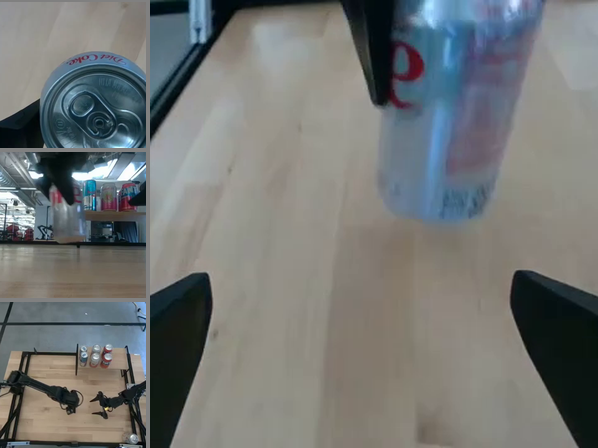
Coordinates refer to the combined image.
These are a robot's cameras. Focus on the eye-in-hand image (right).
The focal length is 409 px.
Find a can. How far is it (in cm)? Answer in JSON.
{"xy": [454, 100], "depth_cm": 17.8}
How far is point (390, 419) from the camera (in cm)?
19.0
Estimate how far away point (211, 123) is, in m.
0.385
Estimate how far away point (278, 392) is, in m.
0.205
